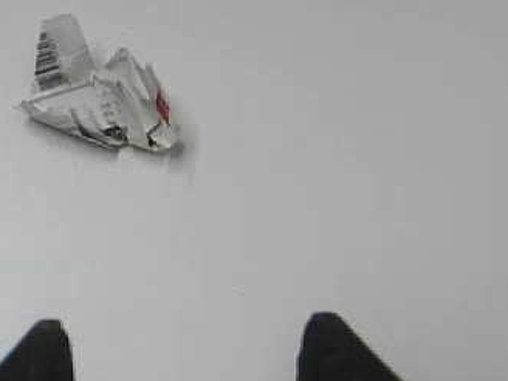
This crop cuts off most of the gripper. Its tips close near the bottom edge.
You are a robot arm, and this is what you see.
Does the extended centerline of the gripper come within 2 centimetres of the paper at (113, 107)? Write 1 for yes and 0 for no. -> 0
find the forward offset of the paper at (113, 107) from the fingertips along the approach axis
[centimetres] Roughly is fine. -> 22 centimetres
